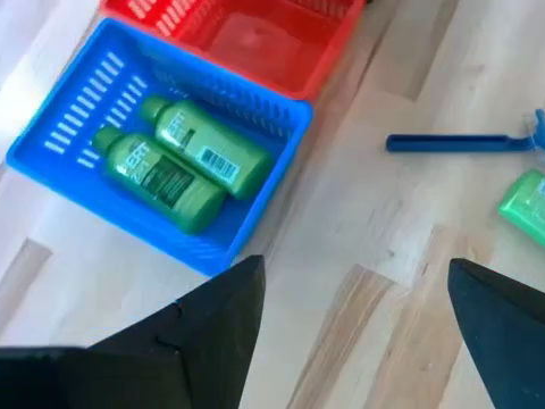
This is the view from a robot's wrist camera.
> Operator check: the blue basket at pixel x=83, y=170 left or right of TCP?
left
> Please tell me the depth of the blue basket at pixel x=83, y=170 as seen from the camera.
25.3 centimeters
